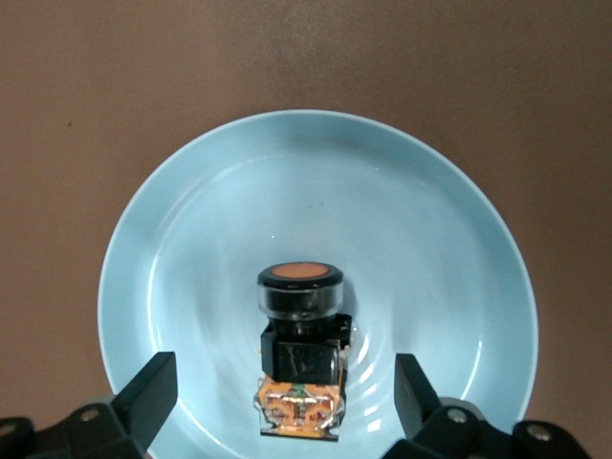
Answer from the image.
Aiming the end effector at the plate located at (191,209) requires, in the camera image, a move up.
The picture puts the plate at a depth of 170 millimetres.
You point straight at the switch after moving 7 millimetres right and 17 millimetres up.
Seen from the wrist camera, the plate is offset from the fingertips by 44 millimetres left.
